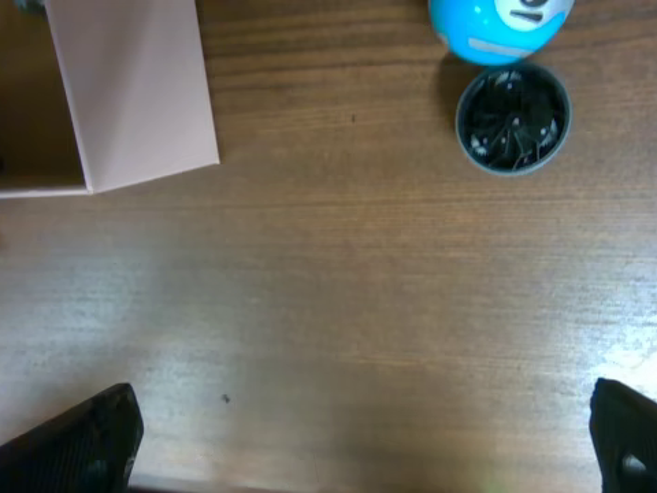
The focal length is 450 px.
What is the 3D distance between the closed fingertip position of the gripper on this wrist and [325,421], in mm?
241

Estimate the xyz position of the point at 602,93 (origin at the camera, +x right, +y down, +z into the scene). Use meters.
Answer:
(0.136, -0.076, 0.211)

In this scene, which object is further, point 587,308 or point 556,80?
point 587,308

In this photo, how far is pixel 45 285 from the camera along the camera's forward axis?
0.351m

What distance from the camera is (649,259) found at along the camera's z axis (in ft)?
0.747

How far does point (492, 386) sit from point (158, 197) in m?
0.248

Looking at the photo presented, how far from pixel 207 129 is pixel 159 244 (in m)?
0.093

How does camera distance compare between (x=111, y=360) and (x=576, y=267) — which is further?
(x=111, y=360)

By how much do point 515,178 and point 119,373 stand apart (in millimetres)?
323

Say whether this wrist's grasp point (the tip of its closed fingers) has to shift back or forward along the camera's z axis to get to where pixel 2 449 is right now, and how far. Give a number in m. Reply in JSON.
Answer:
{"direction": "back", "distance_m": 0.024}

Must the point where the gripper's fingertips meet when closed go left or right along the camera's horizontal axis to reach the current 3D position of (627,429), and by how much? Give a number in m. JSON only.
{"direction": "right", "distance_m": 0.049}

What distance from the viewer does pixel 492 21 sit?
168 millimetres

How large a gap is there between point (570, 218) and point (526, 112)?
67mm

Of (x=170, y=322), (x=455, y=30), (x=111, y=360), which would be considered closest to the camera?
(x=455, y=30)

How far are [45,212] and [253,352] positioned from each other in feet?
0.593

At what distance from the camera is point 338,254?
27.6cm

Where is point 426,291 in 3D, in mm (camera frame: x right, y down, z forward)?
(60, 27, 268)

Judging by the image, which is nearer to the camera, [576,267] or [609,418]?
[609,418]

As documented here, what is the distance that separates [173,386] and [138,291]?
80 millimetres

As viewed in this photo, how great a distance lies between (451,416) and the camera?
0.290 meters

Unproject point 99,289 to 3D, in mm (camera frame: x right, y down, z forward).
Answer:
(-169, 32, 337)

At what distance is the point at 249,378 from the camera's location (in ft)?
1.067

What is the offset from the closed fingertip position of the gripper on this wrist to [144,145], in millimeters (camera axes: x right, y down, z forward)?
(-92, -82, 120)

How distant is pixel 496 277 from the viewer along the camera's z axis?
25.3cm

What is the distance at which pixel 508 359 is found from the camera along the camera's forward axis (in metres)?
0.267

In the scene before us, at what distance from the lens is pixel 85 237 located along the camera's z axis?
0.326 metres

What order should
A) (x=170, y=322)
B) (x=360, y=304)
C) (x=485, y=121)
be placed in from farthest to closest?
1. (x=170, y=322)
2. (x=360, y=304)
3. (x=485, y=121)
